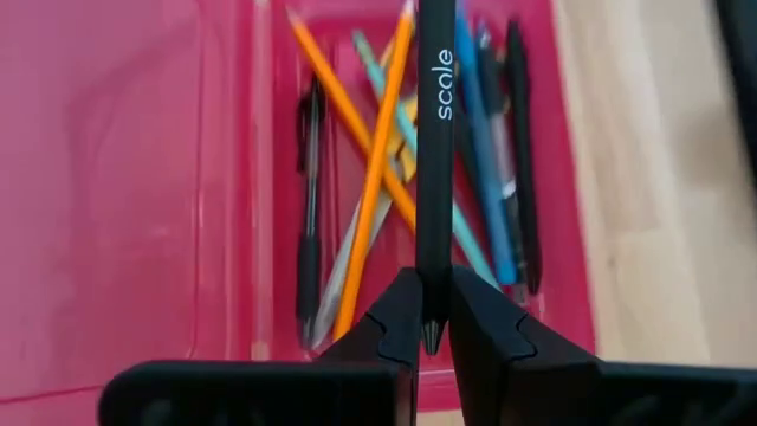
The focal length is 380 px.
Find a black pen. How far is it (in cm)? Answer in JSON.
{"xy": [311, 104], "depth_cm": 20.4}
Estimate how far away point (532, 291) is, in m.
0.184
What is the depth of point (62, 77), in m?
0.210
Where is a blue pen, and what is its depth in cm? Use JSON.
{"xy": [474, 255], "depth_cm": 19.1}
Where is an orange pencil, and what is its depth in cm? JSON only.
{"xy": [376, 161], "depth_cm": 19.1}
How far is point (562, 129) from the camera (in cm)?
19.2
